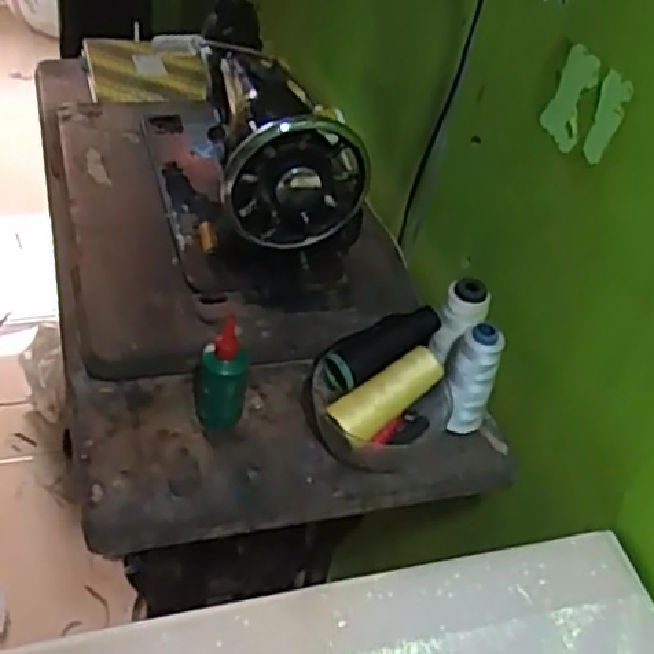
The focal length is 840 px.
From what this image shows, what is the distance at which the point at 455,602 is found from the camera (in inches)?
25.89

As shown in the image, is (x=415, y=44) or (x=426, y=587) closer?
(x=426, y=587)

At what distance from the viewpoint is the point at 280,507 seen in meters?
0.72

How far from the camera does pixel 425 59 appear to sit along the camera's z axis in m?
1.05

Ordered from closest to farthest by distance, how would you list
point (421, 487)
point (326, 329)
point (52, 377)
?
1. point (421, 487)
2. point (326, 329)
3. point (52, 377)

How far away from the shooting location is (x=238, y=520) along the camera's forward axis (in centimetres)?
70.8

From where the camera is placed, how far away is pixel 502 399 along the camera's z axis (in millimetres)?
858

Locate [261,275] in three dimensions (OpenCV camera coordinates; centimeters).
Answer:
(-7.1, -5.6, 90.0)

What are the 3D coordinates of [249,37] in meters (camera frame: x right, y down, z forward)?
(-0.088, -0.327, 0.923)

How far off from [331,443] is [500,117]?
368 mm

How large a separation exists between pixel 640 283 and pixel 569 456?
18.1 cm

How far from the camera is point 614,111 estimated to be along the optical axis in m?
0.67

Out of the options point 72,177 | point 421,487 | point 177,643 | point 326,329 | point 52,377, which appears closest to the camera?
point 177,643

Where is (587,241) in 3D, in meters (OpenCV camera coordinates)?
(0.225, -0.075, 0.739)

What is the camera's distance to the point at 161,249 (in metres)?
0.92

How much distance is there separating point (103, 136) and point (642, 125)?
692mm

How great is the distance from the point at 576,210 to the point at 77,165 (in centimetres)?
59.2

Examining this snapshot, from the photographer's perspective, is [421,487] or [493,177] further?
[493,177]

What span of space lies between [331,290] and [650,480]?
364 mm

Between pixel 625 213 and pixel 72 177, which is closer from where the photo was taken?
pixel 625 213

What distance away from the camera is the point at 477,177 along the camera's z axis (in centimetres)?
89.9

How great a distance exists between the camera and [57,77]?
117.0cm

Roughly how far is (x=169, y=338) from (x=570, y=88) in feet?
1.41
